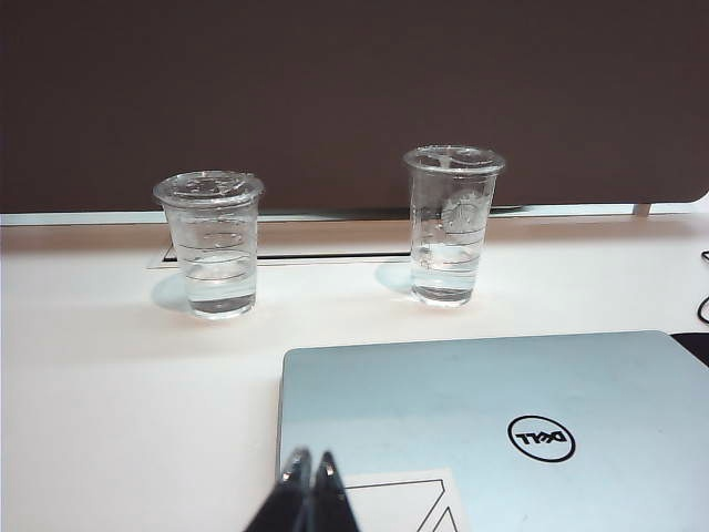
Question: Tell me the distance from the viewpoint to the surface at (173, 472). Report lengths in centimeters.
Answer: Approximately 31.4 centimeters.

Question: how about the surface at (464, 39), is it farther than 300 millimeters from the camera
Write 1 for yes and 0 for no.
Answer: 1

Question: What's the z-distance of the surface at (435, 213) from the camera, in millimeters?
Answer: Looks like 468 millimeters.

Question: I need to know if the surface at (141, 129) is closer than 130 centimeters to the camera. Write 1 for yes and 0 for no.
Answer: 1

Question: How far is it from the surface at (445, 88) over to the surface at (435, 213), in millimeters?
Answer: Straight line: 273 millimeters.

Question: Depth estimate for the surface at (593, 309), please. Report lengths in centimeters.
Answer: Approximately 51.1 centimeters.

